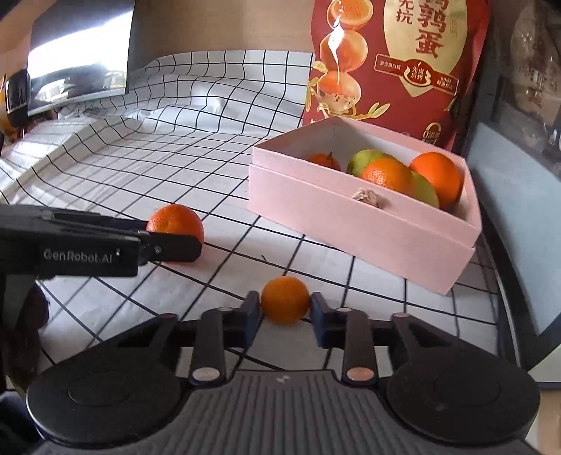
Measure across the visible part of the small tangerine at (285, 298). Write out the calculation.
True size ≈ 2.9 cm
Edge pixels: (285, 275), (285, 326)
Size in pixels = 326 - 275 = 51 px
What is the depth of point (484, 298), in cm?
17.7
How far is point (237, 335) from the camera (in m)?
0.10
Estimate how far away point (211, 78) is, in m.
0.46
